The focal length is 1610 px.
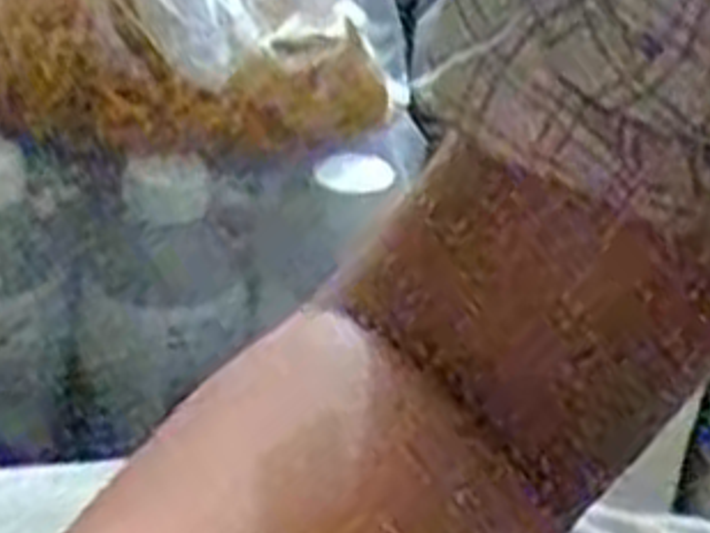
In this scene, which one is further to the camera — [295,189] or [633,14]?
[295,189]

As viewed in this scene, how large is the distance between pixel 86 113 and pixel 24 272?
0.196 feet

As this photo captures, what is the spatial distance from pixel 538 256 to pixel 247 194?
25.3 cm

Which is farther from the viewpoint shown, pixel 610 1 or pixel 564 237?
pixel 564 237

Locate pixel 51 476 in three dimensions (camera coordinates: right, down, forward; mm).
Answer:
(-77, 54, 408)

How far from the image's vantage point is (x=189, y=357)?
56.7 cm

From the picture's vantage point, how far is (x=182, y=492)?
0.320m

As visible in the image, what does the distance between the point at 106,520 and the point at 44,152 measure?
0.264m

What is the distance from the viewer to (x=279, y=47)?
553 mm

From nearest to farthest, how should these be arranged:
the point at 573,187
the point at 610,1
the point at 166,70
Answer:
the point at 610,1 < the point at 573,187 < the point at 166,70

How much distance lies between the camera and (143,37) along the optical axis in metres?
0.549

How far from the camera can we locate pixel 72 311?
1.837 feet

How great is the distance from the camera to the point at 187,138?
549 millimetres

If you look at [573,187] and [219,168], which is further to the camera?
[219,168]

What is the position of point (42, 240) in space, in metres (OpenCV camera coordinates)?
(-0.109, -0.009, 0.555)

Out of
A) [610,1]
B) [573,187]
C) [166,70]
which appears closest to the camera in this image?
[610,1]

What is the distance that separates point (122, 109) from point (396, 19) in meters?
0.125

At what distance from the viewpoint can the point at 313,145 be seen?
1.853 ft

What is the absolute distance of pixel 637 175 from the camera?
29.8cm

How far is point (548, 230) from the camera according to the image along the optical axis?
0.316 meters

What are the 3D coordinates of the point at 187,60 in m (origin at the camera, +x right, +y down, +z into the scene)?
(-0.056, -0.069, 0.539)

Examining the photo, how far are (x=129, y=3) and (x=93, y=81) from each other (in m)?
0.030

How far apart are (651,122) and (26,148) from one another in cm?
32.0
